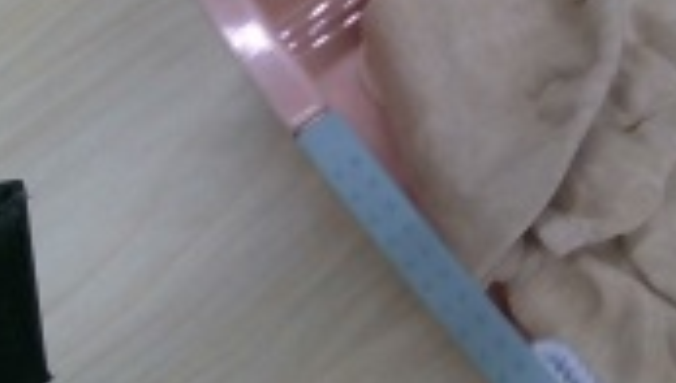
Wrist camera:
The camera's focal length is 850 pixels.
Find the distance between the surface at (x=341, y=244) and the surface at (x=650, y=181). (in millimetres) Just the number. 93
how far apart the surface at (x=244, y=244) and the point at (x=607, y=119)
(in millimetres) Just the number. 115
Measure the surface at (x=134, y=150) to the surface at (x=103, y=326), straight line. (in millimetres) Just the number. 55
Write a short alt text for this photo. A blue-grey dotted handle attached to a shiny pink item lies beside a bunched beige cloth on a pale wood-grain surface.
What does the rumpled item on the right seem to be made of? It seems to be made of soft fabric.
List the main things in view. bunched cloth, blue-grey handle, shiny pink item, wooden surface, dark object
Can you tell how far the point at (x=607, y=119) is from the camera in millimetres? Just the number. 246
